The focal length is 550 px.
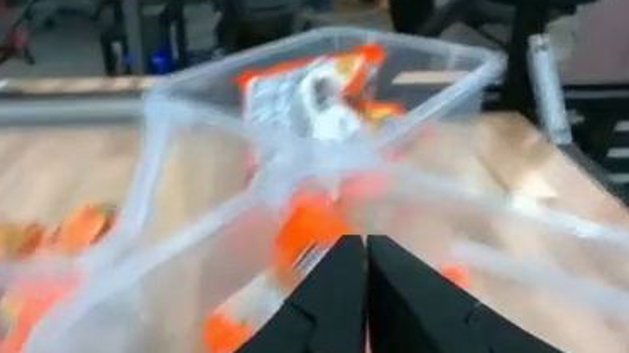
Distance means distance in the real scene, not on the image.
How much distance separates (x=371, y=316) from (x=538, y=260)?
0.194 metres

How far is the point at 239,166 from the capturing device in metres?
0.379

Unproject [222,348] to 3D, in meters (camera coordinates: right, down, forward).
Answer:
(-0.040, 0.075, 0.239)

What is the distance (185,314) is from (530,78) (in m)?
0.633

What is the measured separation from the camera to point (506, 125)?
73.9 cm

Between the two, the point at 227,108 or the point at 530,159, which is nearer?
the point at 227,108

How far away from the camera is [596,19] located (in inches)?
113.48

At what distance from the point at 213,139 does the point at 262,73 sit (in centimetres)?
10.3

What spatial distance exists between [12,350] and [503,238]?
0.780ft

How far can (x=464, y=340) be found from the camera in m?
0.065

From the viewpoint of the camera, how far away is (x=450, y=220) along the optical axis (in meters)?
0.280

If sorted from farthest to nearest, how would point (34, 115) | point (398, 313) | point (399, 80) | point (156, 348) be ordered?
point (399, 80) > point (34, 115) > point (156, 348) > point (398, 313)

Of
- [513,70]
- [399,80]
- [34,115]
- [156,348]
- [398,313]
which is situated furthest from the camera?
[513,70]

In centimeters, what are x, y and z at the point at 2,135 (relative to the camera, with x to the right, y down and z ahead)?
(-22.3, -2.9, 38.6)

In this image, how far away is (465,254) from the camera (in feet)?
0.896

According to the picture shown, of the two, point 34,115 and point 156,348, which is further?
point 34,115

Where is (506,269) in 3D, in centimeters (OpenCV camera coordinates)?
(9.2, 4.5, 26.4)

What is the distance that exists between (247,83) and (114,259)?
24.4 cm

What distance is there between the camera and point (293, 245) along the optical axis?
165 millimetres

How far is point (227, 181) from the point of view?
39.0 centimetres

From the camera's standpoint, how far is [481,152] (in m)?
0.655

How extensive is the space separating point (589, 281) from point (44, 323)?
8.82 inches

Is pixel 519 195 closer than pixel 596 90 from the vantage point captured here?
Yes
